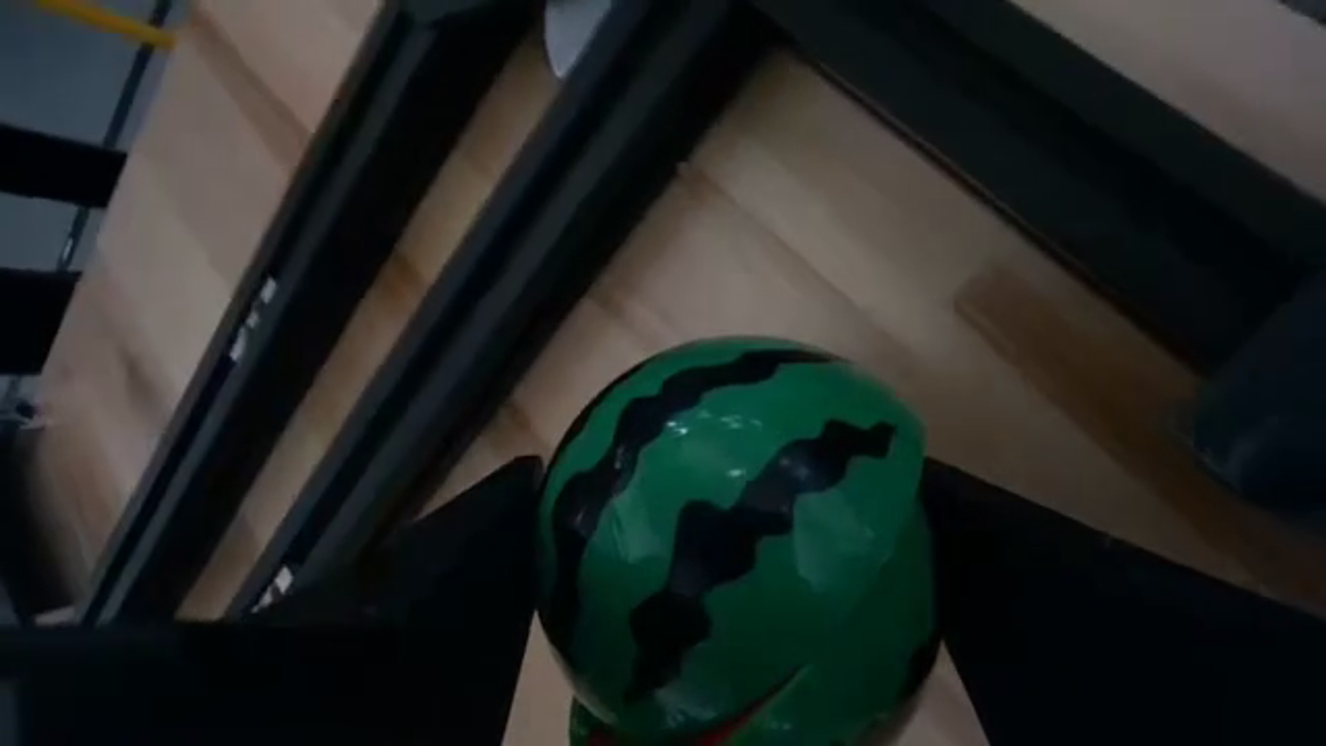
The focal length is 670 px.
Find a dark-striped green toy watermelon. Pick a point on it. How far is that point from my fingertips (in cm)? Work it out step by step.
Where the fingertips would meet: pixel (729, 497), depth ≈ 11.0 cm
Dark-striped green toy watermelon: pixel (738, 604), depth ≈ 7.2 cm
Forward = object depth - fingertip depth = 7.2 - 11.0 = -3.8 cm
Right of the fingertips ≈ -0.2 cm
Down from the fingertips ≈ 0.5 cm
Total distance = sqrt(forward^2 + right^2 + down^2) = sqrt((-3.8)^2 + (-0.2)^2 + 0.5^2) = 3.8 cm
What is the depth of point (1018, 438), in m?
0.11
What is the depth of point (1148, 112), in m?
0.08
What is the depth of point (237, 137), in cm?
21.0
